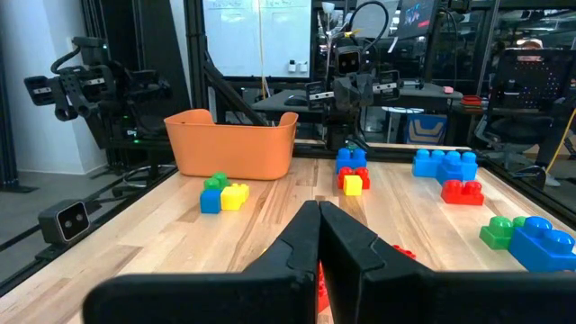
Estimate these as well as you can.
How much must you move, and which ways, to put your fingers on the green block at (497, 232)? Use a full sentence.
I can touch the green block at (497, 232) with my fingertips by moving 27.2 centimeters to the right, 17.7 centimeters down and 24.7 centimeters forward.
